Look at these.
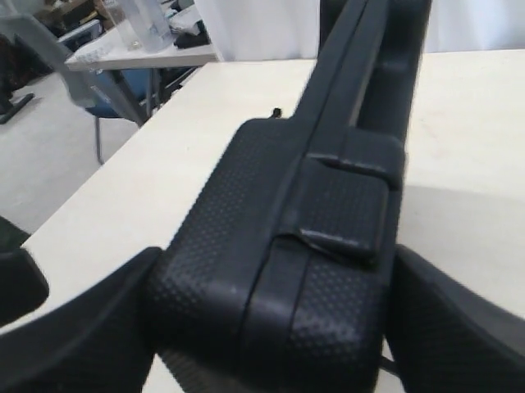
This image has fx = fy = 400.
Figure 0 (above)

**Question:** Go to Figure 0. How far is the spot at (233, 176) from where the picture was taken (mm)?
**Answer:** 107 millimeters

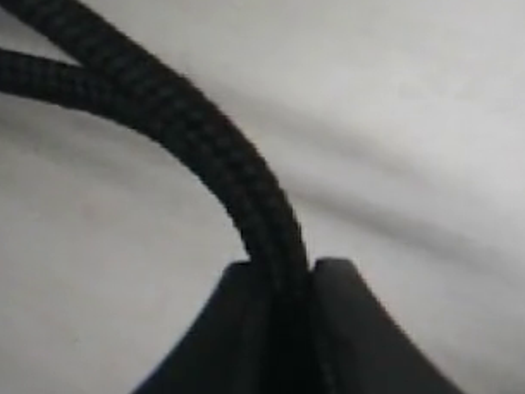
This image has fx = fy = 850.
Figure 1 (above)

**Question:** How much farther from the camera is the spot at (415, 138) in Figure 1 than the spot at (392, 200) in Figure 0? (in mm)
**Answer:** 104 millimeters

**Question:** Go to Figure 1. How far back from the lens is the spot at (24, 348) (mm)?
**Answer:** 246 millimeters

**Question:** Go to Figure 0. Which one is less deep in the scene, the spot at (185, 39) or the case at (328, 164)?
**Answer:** the case at (328, 164)

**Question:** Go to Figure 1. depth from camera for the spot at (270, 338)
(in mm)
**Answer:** 102 millimeters

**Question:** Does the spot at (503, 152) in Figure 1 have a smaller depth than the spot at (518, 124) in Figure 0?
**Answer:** yep

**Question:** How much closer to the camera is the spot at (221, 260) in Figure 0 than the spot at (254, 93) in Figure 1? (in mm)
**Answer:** 137 millimeters

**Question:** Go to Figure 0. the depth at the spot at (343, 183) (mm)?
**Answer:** 101 millimeters

